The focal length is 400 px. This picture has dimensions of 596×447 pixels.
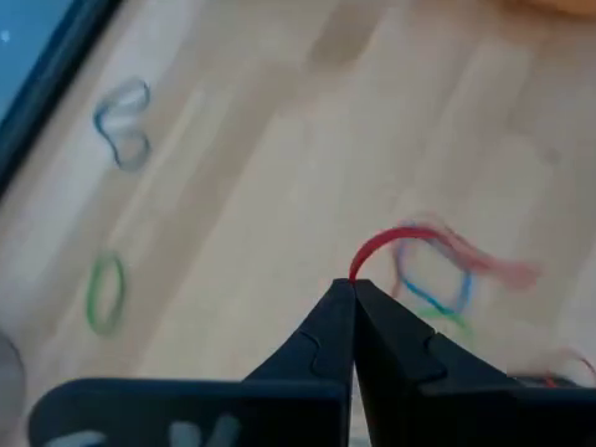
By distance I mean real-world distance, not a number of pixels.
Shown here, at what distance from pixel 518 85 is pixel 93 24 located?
440 millimetres

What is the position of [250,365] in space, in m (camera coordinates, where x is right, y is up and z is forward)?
(-0.039, -0.118, 0.333)

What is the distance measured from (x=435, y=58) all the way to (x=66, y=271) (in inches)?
15.83

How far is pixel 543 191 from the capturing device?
0.310 meters

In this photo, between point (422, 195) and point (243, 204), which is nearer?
point (422, 195)

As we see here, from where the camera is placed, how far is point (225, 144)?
386 millimetres

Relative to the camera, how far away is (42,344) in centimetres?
38.4

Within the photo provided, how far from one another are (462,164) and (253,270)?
0.196m

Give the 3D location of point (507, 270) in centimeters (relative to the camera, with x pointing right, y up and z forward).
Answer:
(16.0, -3.6, 30.3)

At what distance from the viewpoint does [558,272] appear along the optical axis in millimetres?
294

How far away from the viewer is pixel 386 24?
37.5cm

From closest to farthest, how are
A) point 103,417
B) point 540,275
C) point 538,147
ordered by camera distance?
point 103,417 → point 540,275 → point 538,147

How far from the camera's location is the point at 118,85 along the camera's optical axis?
1.426 feet

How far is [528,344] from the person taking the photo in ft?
0.946

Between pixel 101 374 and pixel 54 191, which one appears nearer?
pixel 101 374

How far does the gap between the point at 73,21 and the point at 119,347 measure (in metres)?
0.358

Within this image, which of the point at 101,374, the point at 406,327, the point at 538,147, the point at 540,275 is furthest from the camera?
the point at 101,374

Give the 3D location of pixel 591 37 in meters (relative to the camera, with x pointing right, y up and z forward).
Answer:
(0.242, 0.153, 0.327)

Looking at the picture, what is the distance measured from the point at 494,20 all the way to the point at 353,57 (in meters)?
0.126

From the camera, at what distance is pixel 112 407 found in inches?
1.40

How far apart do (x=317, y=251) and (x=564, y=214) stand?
7.61 inches

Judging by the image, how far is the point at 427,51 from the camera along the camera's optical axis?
0.359 m

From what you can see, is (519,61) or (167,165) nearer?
(519,61)
